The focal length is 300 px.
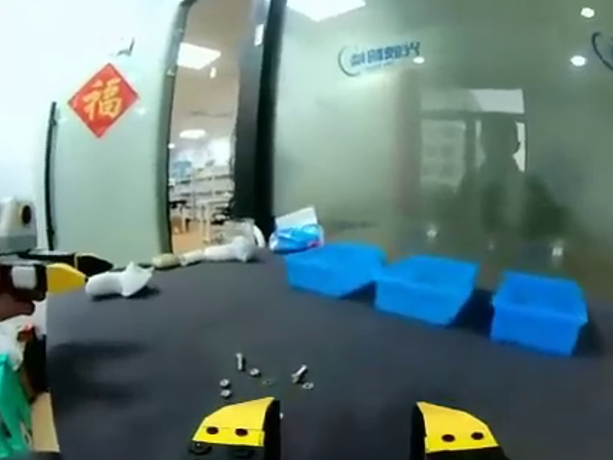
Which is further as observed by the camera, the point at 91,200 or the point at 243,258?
the point at 91,200

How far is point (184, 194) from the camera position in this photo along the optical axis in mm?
1681

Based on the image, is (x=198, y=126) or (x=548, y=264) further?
(x=198, y=126)

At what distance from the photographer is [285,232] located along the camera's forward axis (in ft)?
2.608

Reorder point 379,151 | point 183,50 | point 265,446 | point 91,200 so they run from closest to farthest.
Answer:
point 265,446 < point 379,151 < point 91,200 < point 183,50

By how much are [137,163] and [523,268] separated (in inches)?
71.26

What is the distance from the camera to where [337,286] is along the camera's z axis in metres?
0.452

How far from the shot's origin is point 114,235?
1.469 m

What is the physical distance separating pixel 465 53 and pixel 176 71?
1674 millimetres

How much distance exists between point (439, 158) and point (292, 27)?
690 mm

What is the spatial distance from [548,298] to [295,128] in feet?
2.594

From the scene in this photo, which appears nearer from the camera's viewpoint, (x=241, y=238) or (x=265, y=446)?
(x=265, y=446)

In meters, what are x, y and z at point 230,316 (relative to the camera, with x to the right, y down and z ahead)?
(-0.105, 0.115, 0.388)

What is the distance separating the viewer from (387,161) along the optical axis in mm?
688

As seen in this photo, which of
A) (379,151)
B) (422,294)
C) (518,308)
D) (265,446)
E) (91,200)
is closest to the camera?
(265,446)

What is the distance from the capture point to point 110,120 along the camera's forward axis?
53.49 inches

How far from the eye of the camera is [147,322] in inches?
14.26

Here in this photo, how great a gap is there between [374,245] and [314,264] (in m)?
0.314

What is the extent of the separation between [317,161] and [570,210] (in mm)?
651

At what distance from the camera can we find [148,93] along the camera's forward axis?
4.864 feet

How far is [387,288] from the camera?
15.23 inches

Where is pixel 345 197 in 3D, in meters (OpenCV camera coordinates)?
(0.102, -0.087, 0.786)

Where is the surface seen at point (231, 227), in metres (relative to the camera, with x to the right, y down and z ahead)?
(-0.202, -0.010, 0.799)
